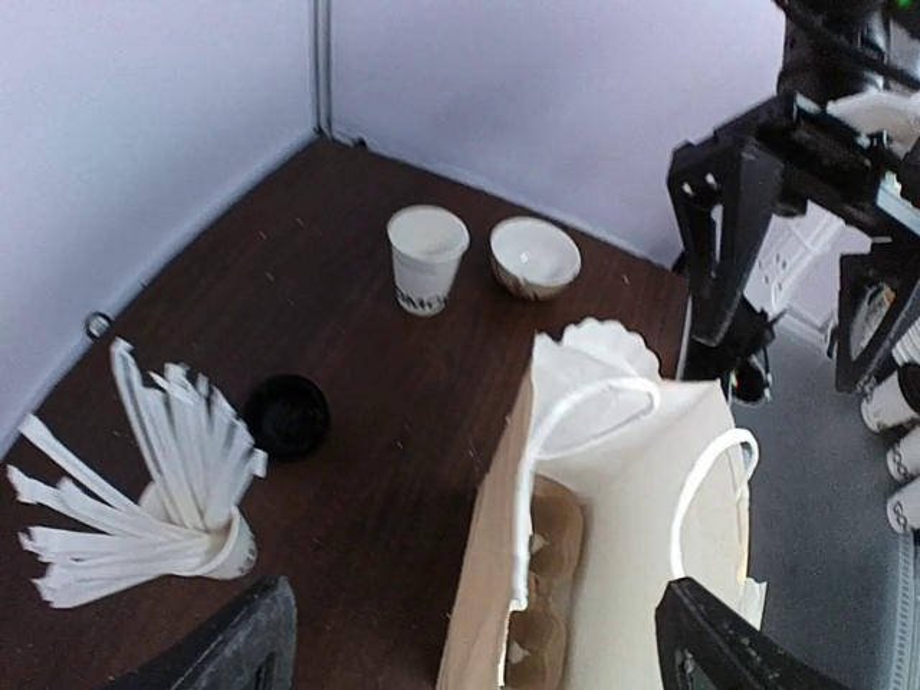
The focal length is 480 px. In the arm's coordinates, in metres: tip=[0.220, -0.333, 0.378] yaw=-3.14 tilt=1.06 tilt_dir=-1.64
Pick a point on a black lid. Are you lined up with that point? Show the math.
Black lid: at (285, 413)
Where the gripper would land if lowered straight down: (424, 651)
Offset right in the picture ≈ -0.159 m
Offset up in the picture ≈ 0.223 m
Picture right, in the arm's axes = (cos(yaw), sin(yaw)) = (cos(-3.14), sin(-3.14)) = (-1.000, -0.002)
Picture up, in the arm's axes = (-sin(yaw), cos(yaw)) = (0.002, -1.000)
Move = offset right × picture right + offset up × picture up = -0.159 × (-1.000, -0.002) + 0.223 × (0.002, -1.000) = (0.159, -0.223) m
Goal = tip + move = (0.220, -0.333) + (0.159, -0.223) = (0.379, -0.556) m
Length of the move = √(0.159² + (-0.223)²) = 0.274 m
Lined up (within 0.02 m)? 0.274 ≥ 0.02, so no
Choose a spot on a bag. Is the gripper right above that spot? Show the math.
Bag: at (653, 463)
Where the gripper would land if lowered straight down: (424, 651)
Offset right in the picture ≈ 0.159 m
Offset up in the picture ≈ 0.127 m
Picture right, in the arm's axes = (cos(yaw), sin(yaw)) = (cos(-3.14), sin(-3.14)) = (-1.000, -0.002)
Picture up, in the arm's axes = (-sin(yaw), cos(yaw)) = (0.002, -1.000)
Move = offset right × picture right + offset up × picture up = 0.159 × (-1.000, -0.002) + 0.127 × (0.002, -1.000) = (-0.159, -0.127) m
Goal = tip + move = (0.220, -0.333) + (-0.159, -0.127) = (0.061, -0.460) m
Length of the move = √((-0.159)² + (-0.127)²) = 0.203 m
Lined up (within 0.02 m)? 0.203 ≥ 0.02, so no
